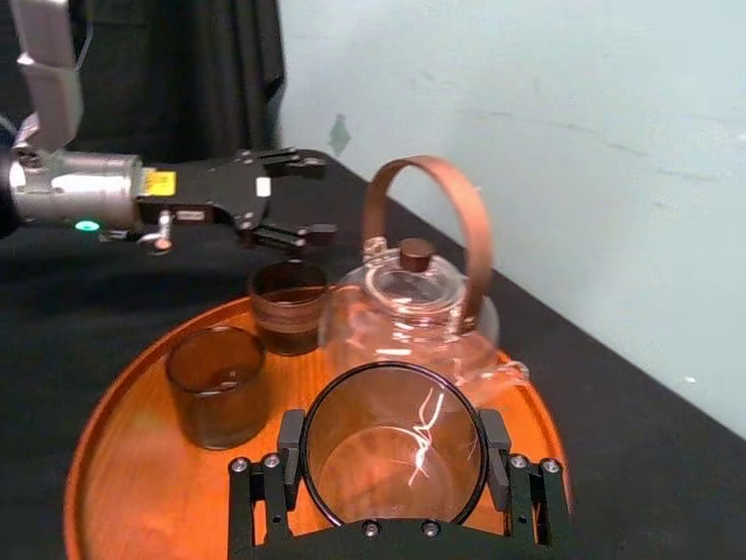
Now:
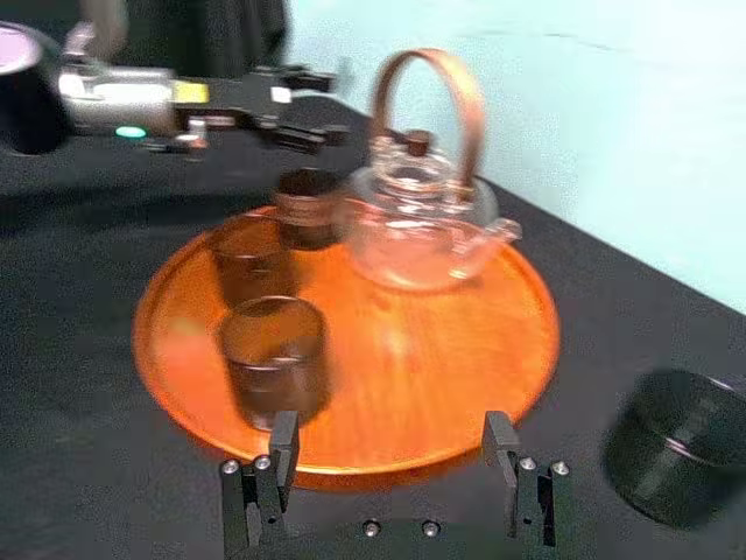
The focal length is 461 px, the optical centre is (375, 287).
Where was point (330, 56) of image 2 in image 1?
[323, 111]
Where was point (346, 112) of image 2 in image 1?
[339, 170]
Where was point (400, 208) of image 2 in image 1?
[391, 332]
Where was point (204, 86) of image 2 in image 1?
[173, 176]
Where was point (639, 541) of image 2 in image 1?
out of view
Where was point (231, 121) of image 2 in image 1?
[202, 216]
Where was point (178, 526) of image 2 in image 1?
out of view
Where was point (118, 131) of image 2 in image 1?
[72, 224]
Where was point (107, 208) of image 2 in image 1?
[66, 287]
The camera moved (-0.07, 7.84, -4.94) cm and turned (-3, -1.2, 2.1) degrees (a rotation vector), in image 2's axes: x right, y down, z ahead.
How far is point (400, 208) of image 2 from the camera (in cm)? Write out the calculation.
Same point in image 1: (391, 332)
Lens distortion: small
With the camera's turn undone = (391, 332) rotated by (3, 1.2, -2.1) degrees = (402, 307)
Disparity in y = 307 - 208 = 99 px
Pixels from centre = 307 - 287 = 20 px
Depth = (focal length × move down - pixels from centre × move ahead) / disparity = (461 × 7.84 - 20 × (-4.94)) / 99 = (3614.24 - (-98.8)) / 99 = 3713.04 / 99 = 37.5 cm
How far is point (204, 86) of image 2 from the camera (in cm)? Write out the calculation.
Same point in image 1: (173, 176)
Lens distortion: small
With the camera's turn undone = (173, 176) rotated by (3, 1.2, -2.1) degrees = (177, 159)
Disparity in y = 159 - 86 = 73 px
Pixels from centre = 159 - 287 = -128 px
Depth = (focal length × move down - pixels from centre × move ahead) / disparity = (461 × 7.84 - (-128) × (-4.94)) / 73 = (3614.24 - 632.32) / 73 = 2981.92 / 73 = 40.8 cm
